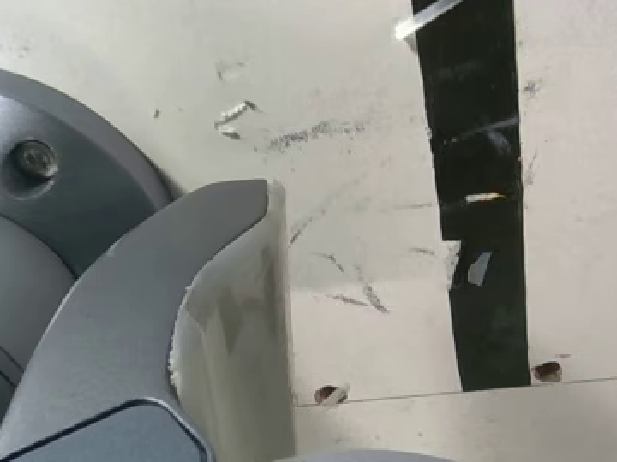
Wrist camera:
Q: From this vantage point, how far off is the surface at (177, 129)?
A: Around 6.3 inches.
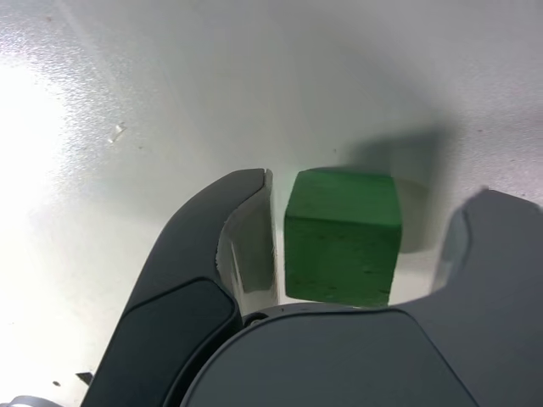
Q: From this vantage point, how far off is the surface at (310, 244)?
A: Around 4.4 inches.
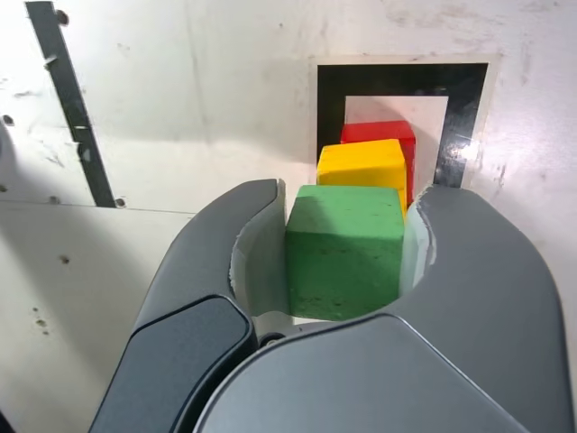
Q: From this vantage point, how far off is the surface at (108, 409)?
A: Around 2.3 inches.
